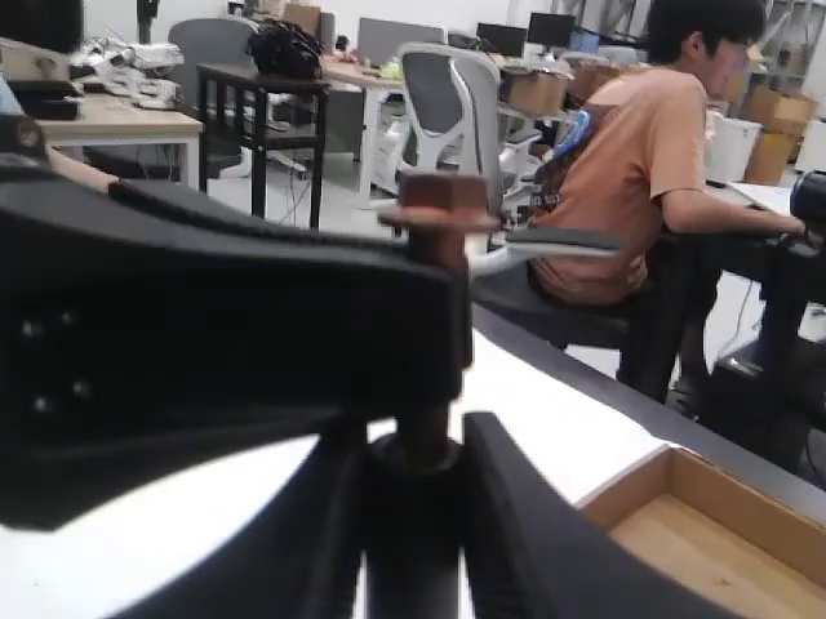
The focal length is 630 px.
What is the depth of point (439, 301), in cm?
9.6
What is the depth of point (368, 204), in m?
3.611
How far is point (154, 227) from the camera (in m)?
0.104
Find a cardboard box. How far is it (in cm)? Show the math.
Pixel: (781, 115)
Edge pixels: (775, 131), (784, 95)
Size in pixels = √((784 - 775)² + (131 - 95)²) = 37 px
Actual size ≈ 28.4 cm
Distance = focal length × actual size / size in pixels = 630 × 28.4 / 37 = 483.6 cm
